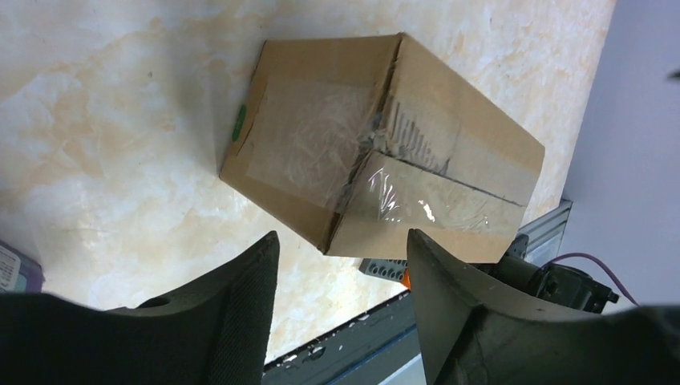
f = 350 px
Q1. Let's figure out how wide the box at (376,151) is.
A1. 91 mm

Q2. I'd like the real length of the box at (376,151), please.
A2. 205 mm

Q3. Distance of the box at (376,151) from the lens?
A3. 135 mm

